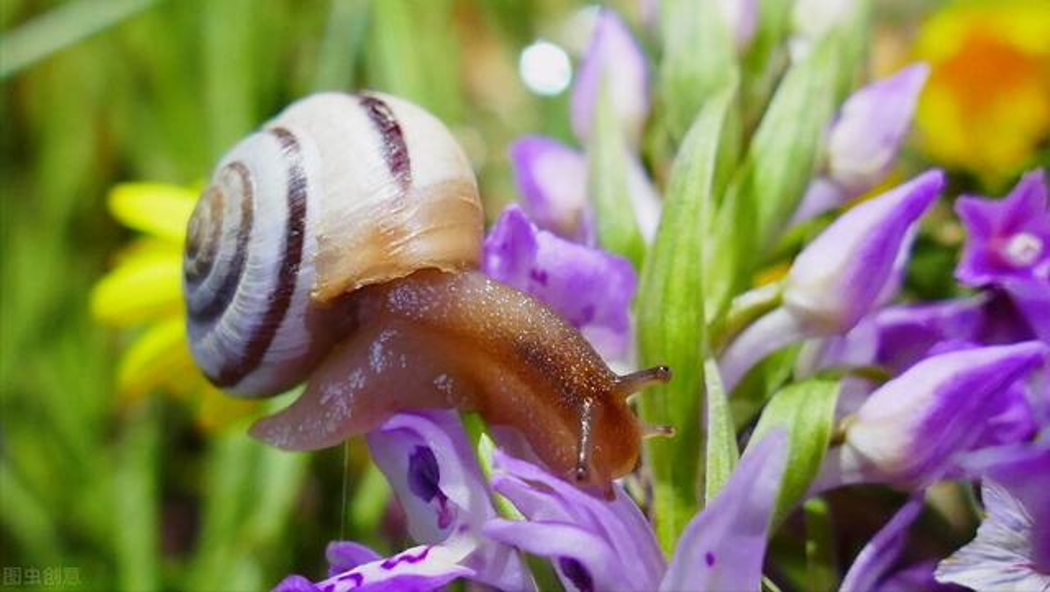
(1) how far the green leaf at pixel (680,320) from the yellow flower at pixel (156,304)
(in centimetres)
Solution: Roughly 4.4 cm
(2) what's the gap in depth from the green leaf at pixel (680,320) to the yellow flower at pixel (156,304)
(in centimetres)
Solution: Roughly 3.3 cm
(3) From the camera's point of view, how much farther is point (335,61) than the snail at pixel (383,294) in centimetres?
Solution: Roughly 5.2 cm
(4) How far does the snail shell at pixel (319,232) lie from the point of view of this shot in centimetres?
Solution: Roughly 9.3 cm
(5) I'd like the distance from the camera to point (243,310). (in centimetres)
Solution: Roughly 9.4 cm
